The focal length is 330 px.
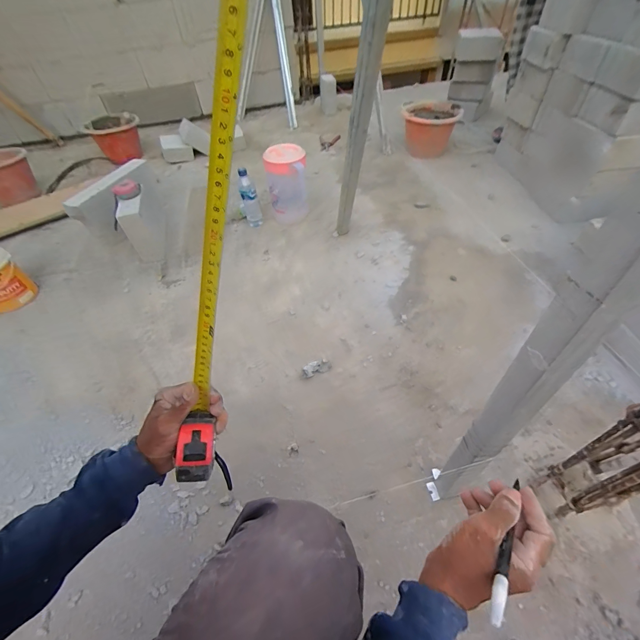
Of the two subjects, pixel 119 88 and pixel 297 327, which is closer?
pixel 297 327

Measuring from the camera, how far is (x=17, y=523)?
0.344 metres

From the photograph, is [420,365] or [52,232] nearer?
[420,365]

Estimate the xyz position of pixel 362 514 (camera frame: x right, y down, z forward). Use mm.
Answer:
(85, 382, 643)

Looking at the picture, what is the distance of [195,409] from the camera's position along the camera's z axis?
0.407m

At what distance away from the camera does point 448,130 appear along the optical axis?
1.623m

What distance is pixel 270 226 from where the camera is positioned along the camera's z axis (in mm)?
1404

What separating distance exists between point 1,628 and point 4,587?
4.9cm

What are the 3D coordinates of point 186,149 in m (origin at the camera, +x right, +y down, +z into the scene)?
(-0.794, -1.018, 1.946)

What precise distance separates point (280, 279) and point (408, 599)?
3.133ft

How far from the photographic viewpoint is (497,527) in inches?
12.21

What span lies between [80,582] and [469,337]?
3.289 ft

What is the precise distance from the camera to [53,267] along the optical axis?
1.278 meters

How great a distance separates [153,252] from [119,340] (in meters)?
0.424

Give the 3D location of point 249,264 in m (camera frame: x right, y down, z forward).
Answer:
(-0.260, -0.204, 1.207)

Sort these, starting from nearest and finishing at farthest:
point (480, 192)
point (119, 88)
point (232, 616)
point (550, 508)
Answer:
point (232, 616) < point (550, 508) < point (480, 192) < point (119, 88)

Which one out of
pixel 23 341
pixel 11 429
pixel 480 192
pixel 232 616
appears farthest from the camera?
pixel 480 192

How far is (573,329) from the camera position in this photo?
10.36 inches

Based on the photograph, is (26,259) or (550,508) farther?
(26,259)

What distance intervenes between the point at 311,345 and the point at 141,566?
0.587m

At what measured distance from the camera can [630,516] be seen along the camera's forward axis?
2.021ft

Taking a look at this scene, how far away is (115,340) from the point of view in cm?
101.3

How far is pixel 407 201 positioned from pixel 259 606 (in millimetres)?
1463
